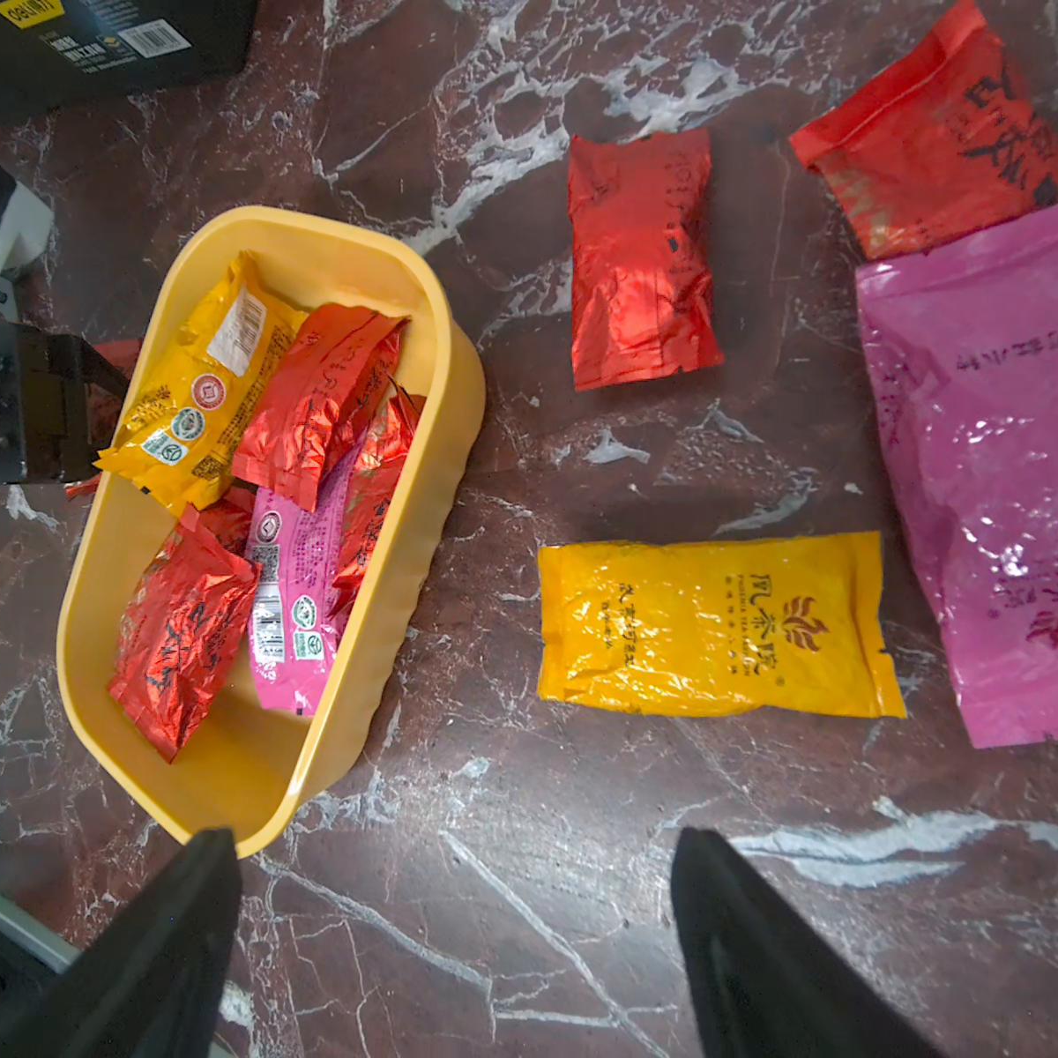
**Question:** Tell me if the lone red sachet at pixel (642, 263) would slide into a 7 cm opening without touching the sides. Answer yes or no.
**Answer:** Yes

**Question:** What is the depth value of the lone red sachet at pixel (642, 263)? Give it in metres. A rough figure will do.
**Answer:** 0.22 m.

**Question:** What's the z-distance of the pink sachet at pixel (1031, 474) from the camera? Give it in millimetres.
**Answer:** 161 mm or so.

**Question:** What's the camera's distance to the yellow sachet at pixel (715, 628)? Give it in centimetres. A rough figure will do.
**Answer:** Roughly 20 cm.

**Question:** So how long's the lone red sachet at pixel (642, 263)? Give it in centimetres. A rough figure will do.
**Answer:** About 9 cm, I think.

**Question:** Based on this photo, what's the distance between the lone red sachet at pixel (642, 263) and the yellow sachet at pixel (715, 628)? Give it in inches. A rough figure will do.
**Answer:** About 5 in.

